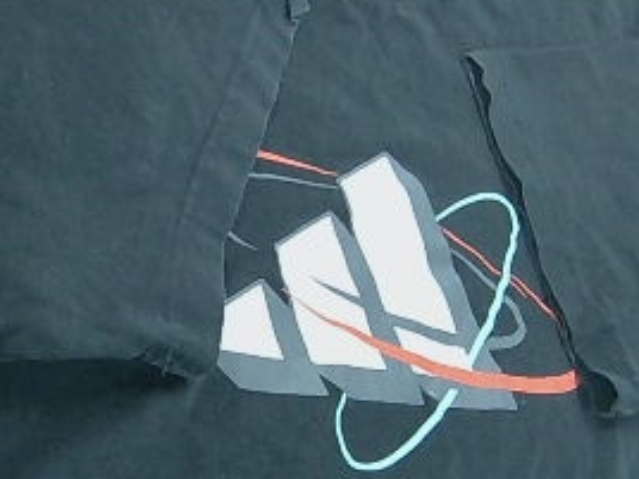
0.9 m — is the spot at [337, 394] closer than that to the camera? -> yes
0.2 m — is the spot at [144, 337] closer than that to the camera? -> no
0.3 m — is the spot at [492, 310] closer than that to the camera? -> no
